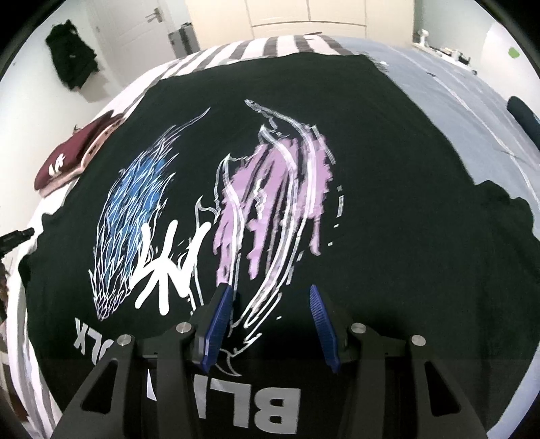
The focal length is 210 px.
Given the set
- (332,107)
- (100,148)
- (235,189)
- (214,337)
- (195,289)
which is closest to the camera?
(214,337)

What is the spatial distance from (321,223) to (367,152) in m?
0.095

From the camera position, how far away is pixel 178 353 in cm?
6.4

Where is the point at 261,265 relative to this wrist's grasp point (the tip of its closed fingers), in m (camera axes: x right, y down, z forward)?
(-0.007, -0.016, 0.009)

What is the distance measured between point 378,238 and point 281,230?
2.77 inches

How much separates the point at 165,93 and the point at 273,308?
46.3 cm

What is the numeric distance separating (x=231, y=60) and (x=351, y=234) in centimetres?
58.0

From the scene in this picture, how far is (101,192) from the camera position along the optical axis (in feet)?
0.691

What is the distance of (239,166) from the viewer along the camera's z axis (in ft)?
0.600

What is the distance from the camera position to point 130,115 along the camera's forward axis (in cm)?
31.8

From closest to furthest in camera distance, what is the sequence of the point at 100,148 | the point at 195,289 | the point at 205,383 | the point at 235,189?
the point at 205,383
the point at 195,289
the point at 235,189
the point at 100,148

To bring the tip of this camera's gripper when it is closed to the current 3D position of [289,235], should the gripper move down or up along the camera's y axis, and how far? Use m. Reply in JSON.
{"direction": "up", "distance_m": 0.036}

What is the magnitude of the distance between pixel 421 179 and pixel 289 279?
0.505ft

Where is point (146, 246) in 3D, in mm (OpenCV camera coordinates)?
(-107, 9, 160)

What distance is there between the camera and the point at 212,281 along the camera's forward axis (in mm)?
137

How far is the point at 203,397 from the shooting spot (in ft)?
0.317

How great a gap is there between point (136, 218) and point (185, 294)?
10.0 centimetres

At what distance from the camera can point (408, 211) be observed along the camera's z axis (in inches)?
5.61

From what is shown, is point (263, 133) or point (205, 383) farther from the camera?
point (263, 133)

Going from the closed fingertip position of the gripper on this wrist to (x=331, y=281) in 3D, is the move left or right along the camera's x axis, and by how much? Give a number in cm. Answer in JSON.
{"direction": "right", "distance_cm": 3.8}

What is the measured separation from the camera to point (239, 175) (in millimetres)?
178

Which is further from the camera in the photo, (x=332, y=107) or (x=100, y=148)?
(x=100, y=148)

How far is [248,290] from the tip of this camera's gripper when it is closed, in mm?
15

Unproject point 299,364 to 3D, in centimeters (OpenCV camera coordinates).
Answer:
(1.7, 7.5, 10.5)

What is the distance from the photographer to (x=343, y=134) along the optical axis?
19.1 centimetres

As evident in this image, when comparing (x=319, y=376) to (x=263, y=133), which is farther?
(x=263, y=133)

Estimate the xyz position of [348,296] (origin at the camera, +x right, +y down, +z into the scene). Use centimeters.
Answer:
(4.9, 3.8, 12.2)
